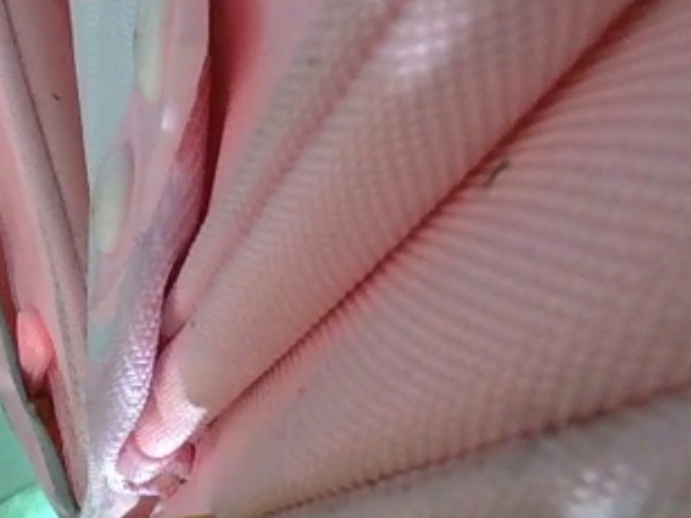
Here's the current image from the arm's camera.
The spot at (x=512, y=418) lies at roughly 6.4 centimetres from the camera.
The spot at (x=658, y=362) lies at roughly 5.6 centimetres from the camera.
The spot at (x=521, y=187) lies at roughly 6.4 centimetres from the camera.
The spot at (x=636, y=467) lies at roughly 5.5 centimetres from the camera.
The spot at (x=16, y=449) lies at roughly 51.7 centimetres from the camera.
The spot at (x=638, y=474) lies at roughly 5.5 centimetres from the camera.
